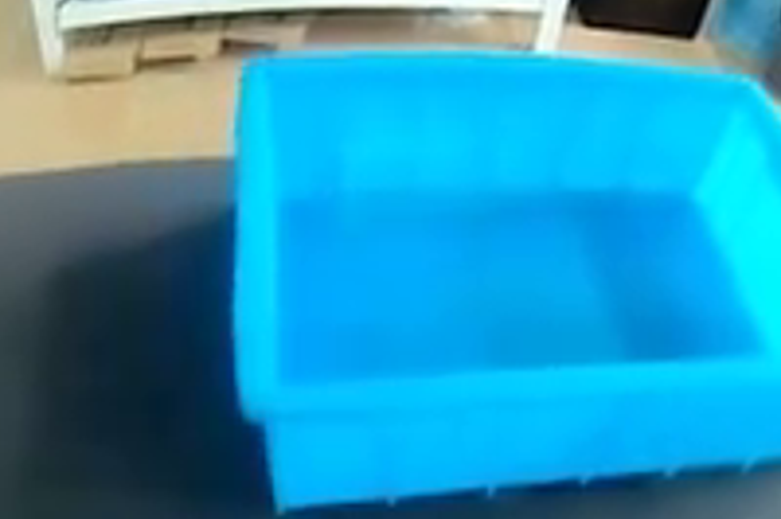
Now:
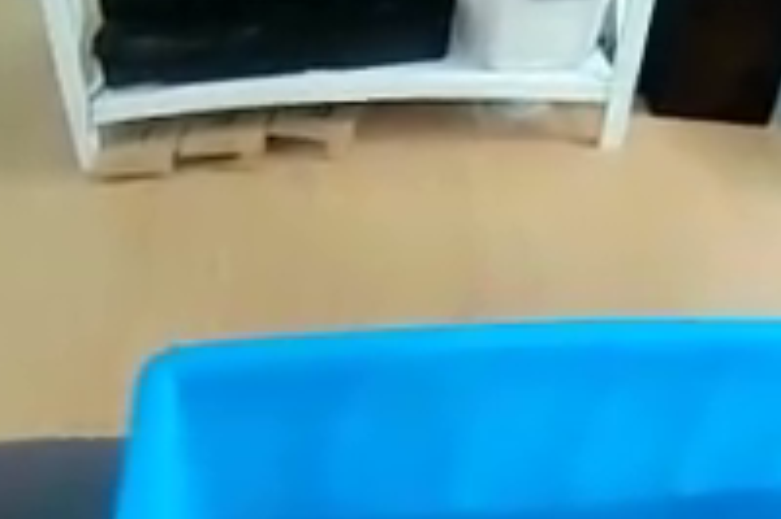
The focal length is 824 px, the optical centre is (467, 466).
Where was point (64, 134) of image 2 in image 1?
[30, 40]
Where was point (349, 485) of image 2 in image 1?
[363, 160]
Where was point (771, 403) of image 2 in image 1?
[633, 123]
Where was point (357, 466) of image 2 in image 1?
[369, 145]
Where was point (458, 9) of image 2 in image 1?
out of view
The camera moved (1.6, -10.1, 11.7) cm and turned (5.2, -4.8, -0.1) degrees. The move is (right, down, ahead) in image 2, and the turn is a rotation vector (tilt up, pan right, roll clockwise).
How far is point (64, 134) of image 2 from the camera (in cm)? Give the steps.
Same point in image 1: (30, 40)
Lens distortion: too large to triangulate
Depth by eye ≈ 155.6 cm
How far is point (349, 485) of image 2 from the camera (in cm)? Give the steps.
Same point in image 1: (363, 160)
Lens distortion: too large to triangulate
Depth by eye ≈ 21.4 cm
